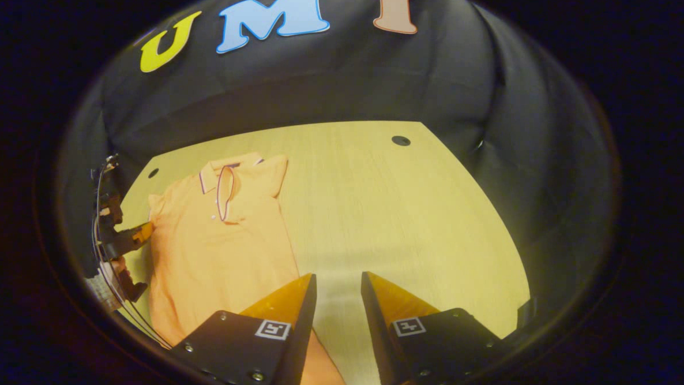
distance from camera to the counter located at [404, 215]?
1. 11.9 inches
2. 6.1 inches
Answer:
1
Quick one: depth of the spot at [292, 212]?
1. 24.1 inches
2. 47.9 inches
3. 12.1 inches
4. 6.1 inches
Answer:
3
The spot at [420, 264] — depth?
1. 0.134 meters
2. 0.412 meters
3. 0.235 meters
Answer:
3
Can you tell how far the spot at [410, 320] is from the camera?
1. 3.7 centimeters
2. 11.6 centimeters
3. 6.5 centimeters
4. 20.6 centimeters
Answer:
3
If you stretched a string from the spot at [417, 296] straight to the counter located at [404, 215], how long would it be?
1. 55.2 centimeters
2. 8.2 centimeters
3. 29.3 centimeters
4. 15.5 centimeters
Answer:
4
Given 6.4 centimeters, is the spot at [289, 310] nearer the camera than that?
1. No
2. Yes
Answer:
1
